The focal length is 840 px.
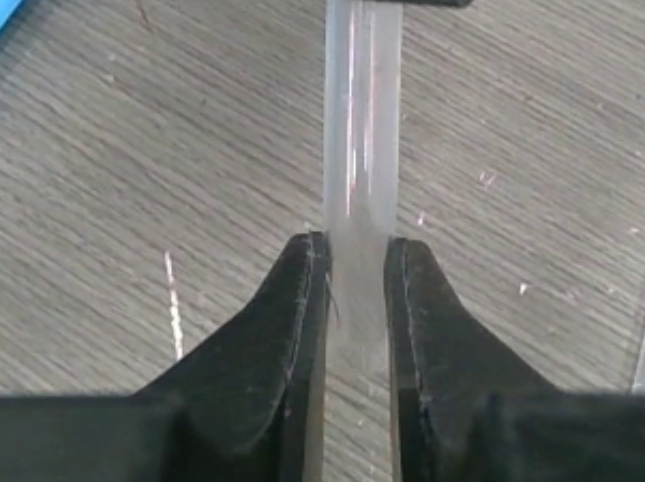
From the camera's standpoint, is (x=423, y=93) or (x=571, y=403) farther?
(x=423, y=93)

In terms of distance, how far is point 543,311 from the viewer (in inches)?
9.26

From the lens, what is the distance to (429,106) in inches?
9.85

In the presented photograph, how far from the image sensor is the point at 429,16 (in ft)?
0.843

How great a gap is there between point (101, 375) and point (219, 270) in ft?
0.141

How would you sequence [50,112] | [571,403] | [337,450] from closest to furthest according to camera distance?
[571,403] → [337,450] → [50,112]

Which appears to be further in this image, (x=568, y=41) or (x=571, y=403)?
(x=568, y=41)

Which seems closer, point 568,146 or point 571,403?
point 571,403

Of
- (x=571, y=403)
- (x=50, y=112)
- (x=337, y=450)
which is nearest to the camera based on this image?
(x=571, y=403)

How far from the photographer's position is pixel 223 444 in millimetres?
46

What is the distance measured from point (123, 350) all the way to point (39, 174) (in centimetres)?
5.9

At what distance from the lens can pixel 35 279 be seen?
0.248 m

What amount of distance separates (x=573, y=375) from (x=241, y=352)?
159mm

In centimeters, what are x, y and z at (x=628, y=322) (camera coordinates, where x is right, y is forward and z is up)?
(8.6, 23.3, -2.3)

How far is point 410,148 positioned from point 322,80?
3.4 cm

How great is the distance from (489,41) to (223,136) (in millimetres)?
86

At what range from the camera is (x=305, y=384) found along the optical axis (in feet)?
0.281

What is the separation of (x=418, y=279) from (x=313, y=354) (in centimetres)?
2.9

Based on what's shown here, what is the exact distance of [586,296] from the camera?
0.771 ft

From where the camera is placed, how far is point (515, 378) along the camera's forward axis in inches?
3.41

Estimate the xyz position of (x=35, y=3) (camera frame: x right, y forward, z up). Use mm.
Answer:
(-91, 266, 76)

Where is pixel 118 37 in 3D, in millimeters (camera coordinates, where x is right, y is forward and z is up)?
(-63, 262, 64)

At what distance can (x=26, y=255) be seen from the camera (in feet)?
0.819
